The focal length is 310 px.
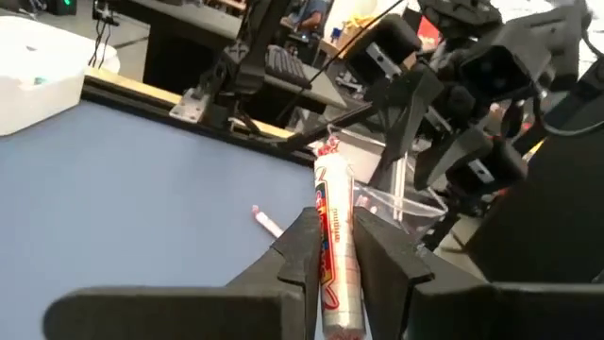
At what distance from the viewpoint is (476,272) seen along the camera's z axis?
2.183m

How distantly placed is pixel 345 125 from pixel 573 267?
1.819 m

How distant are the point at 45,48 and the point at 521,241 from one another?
2.436 meters

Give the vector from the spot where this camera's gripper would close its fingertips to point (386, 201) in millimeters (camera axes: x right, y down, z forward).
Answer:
(93, 17, 275)

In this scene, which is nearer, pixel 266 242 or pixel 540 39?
pixel 540 39

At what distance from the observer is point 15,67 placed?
45.6 centimetres

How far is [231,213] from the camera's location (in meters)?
0.403

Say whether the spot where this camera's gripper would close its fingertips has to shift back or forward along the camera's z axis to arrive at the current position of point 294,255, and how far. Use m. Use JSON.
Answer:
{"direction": "back", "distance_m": 0.040}

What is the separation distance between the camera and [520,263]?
193.5 cm

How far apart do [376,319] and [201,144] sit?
50.8 cm

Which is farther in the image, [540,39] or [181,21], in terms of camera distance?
[181,21]

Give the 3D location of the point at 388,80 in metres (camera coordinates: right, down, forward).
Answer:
(0.075, -0.082, 0.271)

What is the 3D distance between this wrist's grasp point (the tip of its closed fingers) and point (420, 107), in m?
0.169

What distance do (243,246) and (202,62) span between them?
3.797ft

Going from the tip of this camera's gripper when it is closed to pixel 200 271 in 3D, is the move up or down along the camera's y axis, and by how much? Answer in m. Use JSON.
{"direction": "down", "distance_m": 0.080}

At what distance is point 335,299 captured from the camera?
0.274ft

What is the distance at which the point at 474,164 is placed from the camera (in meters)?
0.279

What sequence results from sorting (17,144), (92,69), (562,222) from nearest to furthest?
(17,144), (92,69), (562,222)

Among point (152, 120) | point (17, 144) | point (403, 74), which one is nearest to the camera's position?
point (403, 74)

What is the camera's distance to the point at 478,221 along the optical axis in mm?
2992

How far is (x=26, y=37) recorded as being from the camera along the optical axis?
0.465 meters

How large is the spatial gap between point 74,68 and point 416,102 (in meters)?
0.502

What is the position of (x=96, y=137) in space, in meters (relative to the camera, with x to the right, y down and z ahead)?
(-0.299, -0.051, 0.436)

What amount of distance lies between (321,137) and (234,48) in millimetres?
224

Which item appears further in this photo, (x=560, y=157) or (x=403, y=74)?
(x=560, y=157)

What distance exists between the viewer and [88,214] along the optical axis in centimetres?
31.3

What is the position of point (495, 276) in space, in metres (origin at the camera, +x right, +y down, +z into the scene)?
(1.310, 0.705, 2.073)
